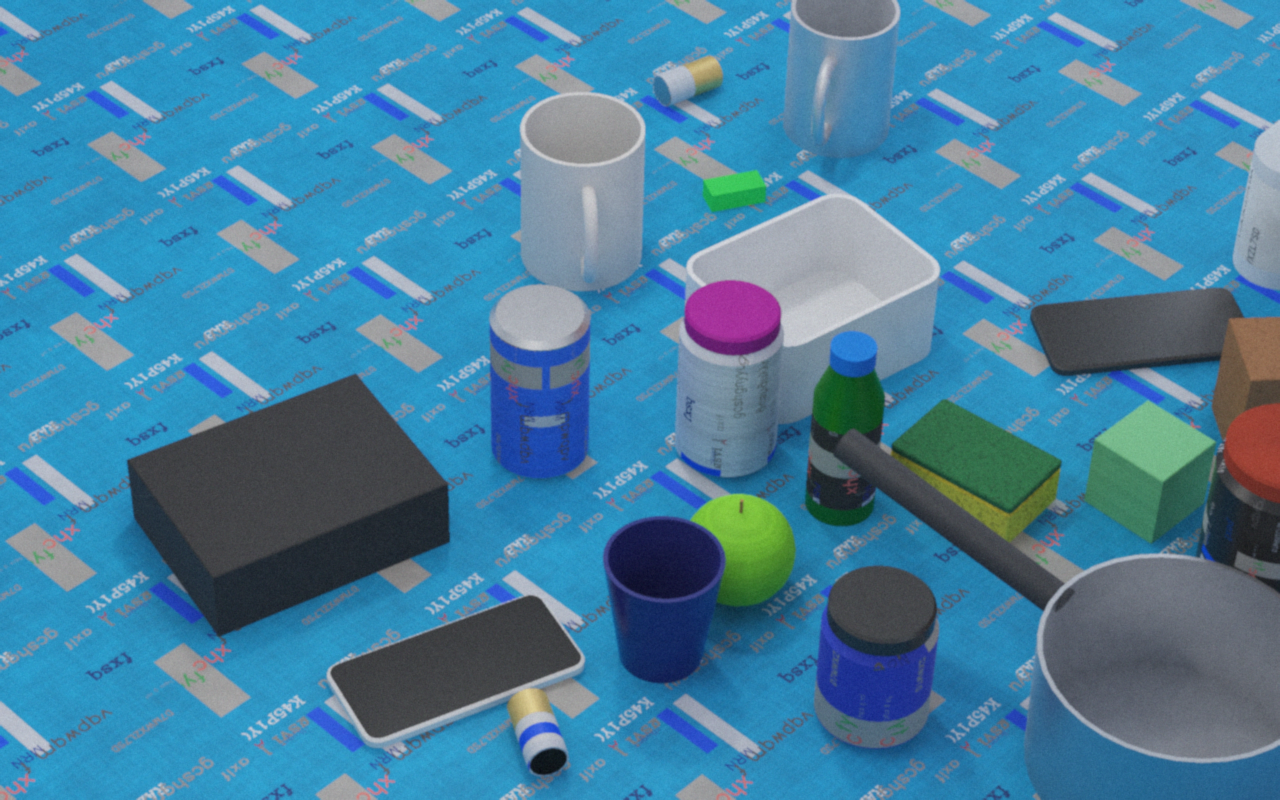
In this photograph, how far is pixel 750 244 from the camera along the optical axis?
2.091 m

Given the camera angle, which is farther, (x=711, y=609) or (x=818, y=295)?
(x=818, y=295)

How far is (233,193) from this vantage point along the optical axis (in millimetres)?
2218

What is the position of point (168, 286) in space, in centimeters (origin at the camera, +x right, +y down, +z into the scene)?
(-34.0, -8.2, 213.5)

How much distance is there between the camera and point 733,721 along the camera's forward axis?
6.008ft

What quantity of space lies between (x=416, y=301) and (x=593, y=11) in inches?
15.49

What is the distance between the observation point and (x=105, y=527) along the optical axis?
1.947 m

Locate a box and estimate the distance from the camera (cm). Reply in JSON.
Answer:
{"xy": [288, 503], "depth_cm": 189.0}

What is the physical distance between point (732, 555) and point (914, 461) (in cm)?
17.2

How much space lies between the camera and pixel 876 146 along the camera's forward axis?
2278 mm

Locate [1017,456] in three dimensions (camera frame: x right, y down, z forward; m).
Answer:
(0.251, 0.038, 1.966)

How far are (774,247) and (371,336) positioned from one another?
0.294m

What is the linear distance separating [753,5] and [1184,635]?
0.780 meters

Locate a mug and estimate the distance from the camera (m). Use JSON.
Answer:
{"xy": [582, 201], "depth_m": 2.087}

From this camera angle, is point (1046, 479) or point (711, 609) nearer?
point (711, 609)

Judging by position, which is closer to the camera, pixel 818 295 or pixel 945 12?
pixel 818 295

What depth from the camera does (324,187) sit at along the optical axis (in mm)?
2226

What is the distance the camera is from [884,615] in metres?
1.766

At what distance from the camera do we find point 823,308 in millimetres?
2128
